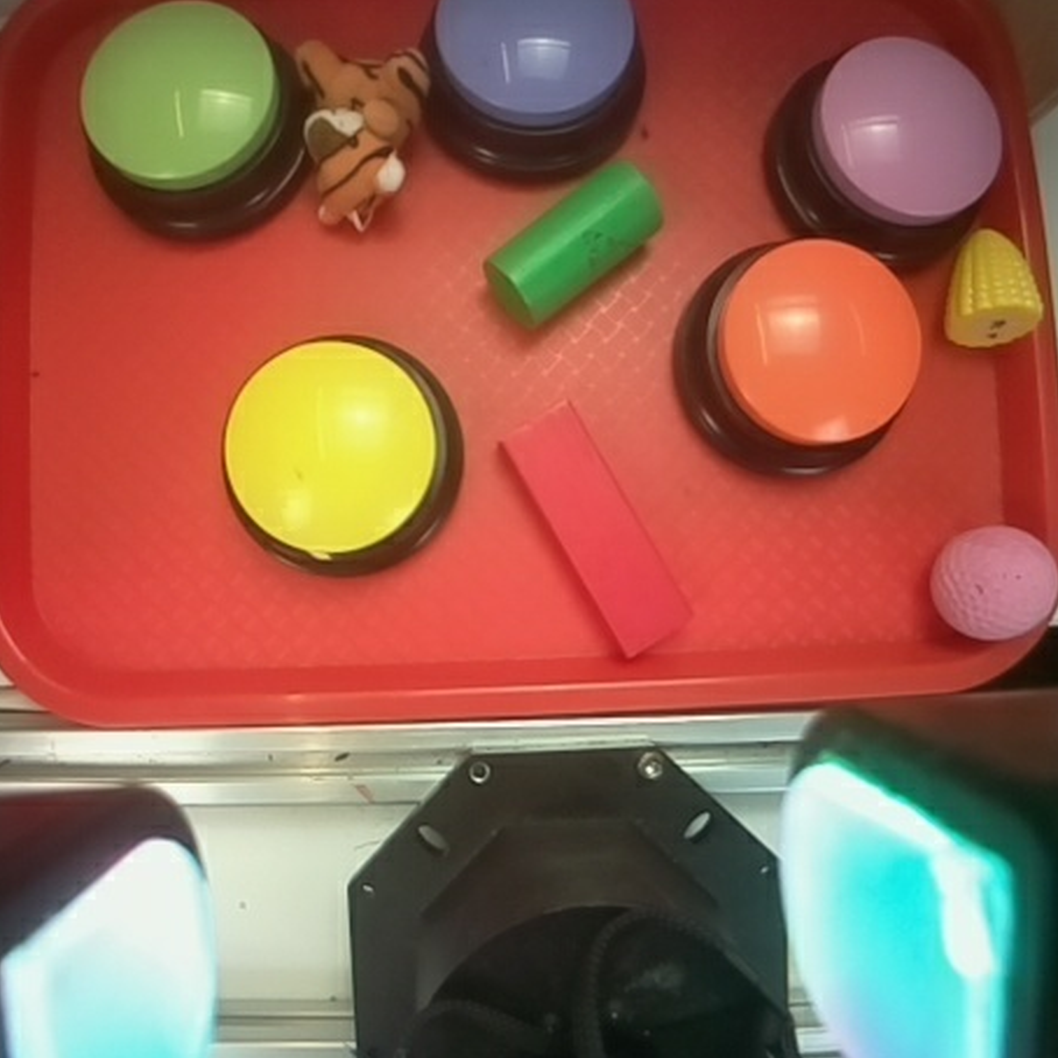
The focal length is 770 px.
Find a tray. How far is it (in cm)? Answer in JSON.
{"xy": [54, 618], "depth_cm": 28.6}
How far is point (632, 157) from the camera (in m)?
0.30
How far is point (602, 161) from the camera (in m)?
0.29
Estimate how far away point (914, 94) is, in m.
0.26
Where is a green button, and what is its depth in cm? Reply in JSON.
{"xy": [182, 99], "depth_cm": 26.1}
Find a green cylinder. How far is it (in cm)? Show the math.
Pixel: (572, 243)
Edges: (502, 302), (651, 186)
Apparent size = √((651 − 502)² + (302 − 186)²) = 189 px
Physical size ≈ 6.7 cm
Depth = focal length × physical size / apparent size = 770 × 6.7 / 189 = 27.3 cm
